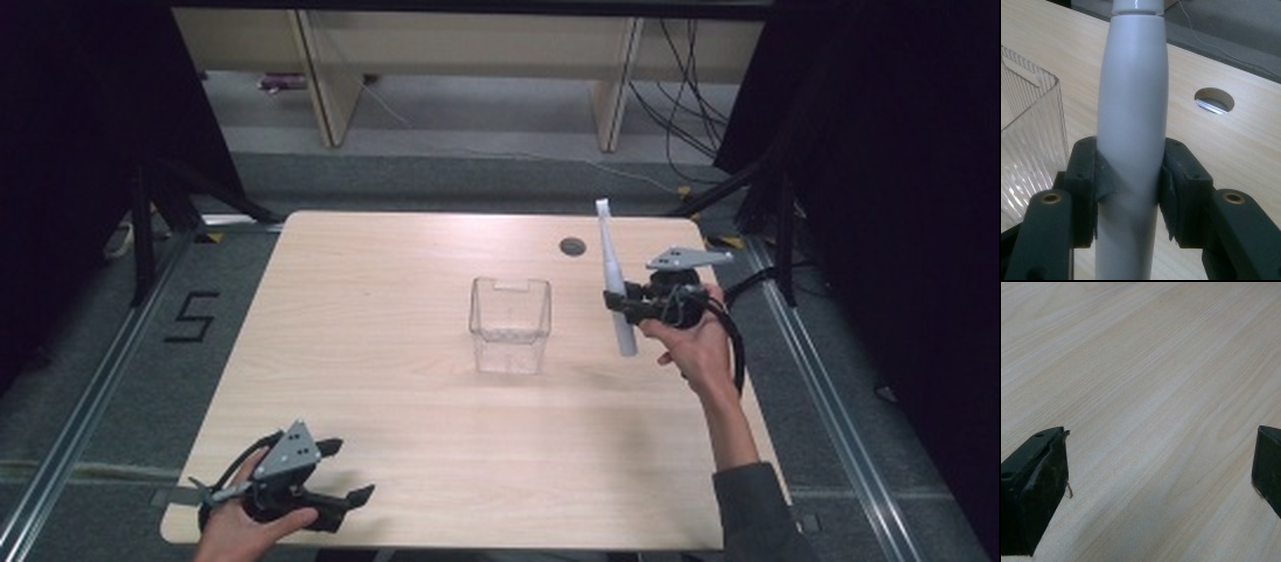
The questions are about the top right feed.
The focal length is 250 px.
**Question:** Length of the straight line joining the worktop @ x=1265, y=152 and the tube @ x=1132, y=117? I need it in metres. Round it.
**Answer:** Roughly 0.26 m in a straight line.

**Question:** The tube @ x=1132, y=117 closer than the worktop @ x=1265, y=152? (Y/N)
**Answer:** Y

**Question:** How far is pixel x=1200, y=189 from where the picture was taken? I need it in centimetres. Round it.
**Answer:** It's about 8 cm away.

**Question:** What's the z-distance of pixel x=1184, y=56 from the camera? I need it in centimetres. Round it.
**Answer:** Maybe 41 cm.

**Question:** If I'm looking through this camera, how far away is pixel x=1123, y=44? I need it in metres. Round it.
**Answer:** About 0.08 m.

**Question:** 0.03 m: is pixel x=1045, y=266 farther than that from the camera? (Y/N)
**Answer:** Y

